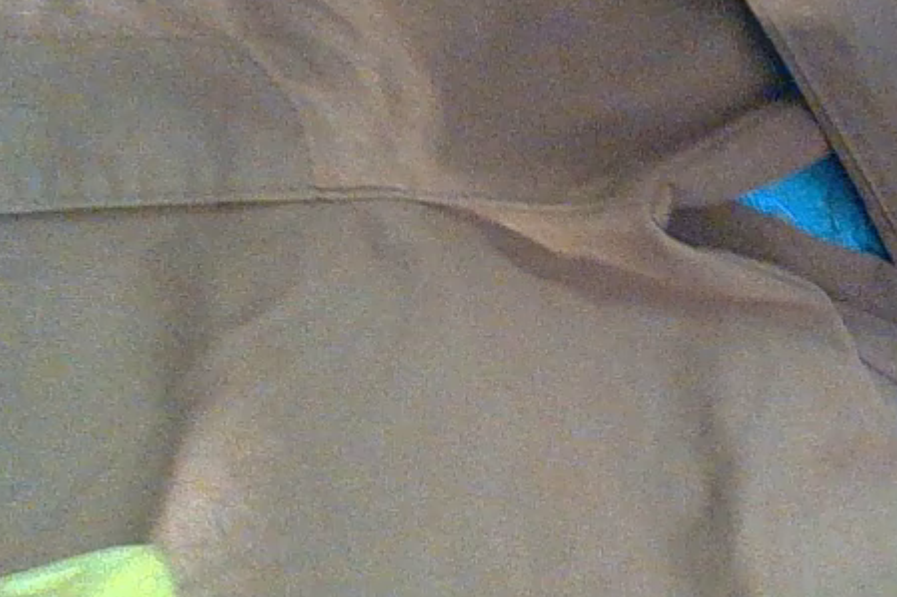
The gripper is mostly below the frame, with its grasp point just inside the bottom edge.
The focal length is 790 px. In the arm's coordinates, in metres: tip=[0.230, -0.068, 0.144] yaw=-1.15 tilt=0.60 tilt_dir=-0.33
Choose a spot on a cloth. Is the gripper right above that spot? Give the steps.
Cloth: pixel (332, 130)
Spot straight below the gripper: (358, 411)
Error right in the image ≈ -0.005 m
Error up in the image ≈ 0.075 m
Image right, in the arm's axes = (cos(yaw), sin(yaw)) = (cos(-1.15), sin(-1.15)) = (0.408, -0.913)
Image up, in the arm's axes = (-sin(yaw), cos(yaw)) = (0.913, 0.408)
Move = error right × image right + error up × image up = -0.005 × (0.408, -0.913) + 0.075 × (0.913, 0.408) = (0.066, 0.035) m
Target = tip + move = (0.230, -0.068) + (0.066, 0.035) = (0.296, -0.033) m
Length of the move = √(0.066² + 0.035²) = 0.075 m
Lined up (within 0.02 m)? 0.075 ≥ 0.02, so no
